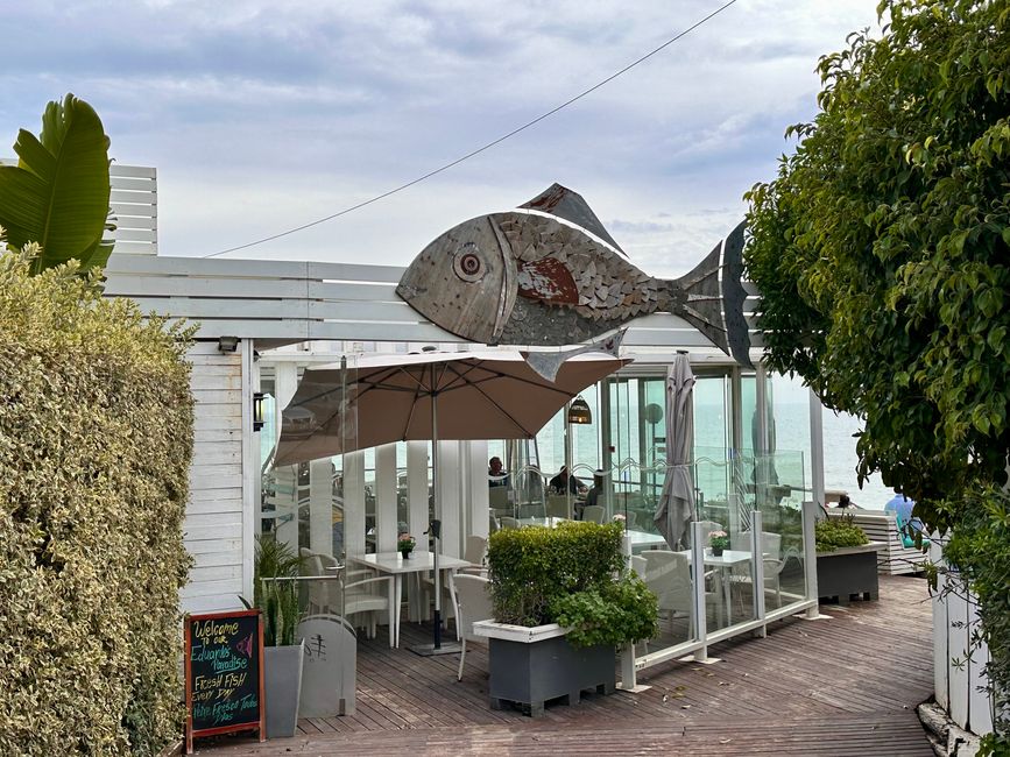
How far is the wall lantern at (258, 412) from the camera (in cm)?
856.2
